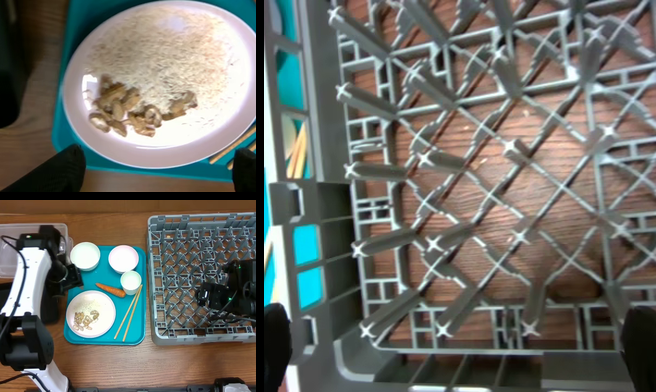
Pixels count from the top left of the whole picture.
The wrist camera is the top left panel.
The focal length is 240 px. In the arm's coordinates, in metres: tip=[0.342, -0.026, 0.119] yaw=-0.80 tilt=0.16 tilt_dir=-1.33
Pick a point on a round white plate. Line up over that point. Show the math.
Round white plate: at (166, 79)
Going straight down, the gripper lands at: (140, 43)
Error right in the image ≈ 0.022 m
Error up in the image ≈ -0.032 m
Image right, in the arm's axes = (cos(yaw), sin(yaw)) = (cos(-0.80), sin(-0.80)) = (0.697, -0.717)
Image up, in the arm's axes = (-sin(yaw), cos(yaw)) = (0.717, 0.697)
Move = error right × image right + error up × image up = 0.022 × (0.697, -0.717) + (-0.032) × (0.717, 0.697) = (-0.008, -0.038) m
Target = tip + move = (0.342, -0.026) + (-0.008, -0.038) = (0.334, -0.064) m
Length of the move = √((-0.008)² + (-0.038)²) = 0.039 m
Already lined up (within 0.02 m)? 0.039 ≥ 0.02, so no
